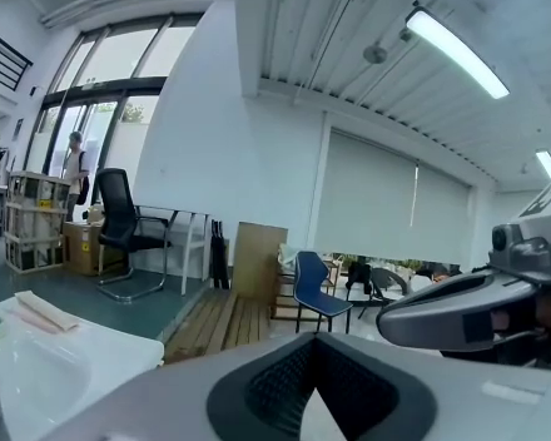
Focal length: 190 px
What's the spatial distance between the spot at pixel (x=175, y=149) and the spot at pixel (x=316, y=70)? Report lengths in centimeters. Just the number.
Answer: 191.9
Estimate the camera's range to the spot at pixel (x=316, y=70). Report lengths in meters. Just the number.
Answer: 1.919
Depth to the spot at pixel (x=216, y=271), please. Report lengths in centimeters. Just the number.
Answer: 215.9
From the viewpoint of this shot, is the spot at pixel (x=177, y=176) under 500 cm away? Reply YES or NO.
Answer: YES.
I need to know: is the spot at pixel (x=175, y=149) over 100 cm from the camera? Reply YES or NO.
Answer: YES.
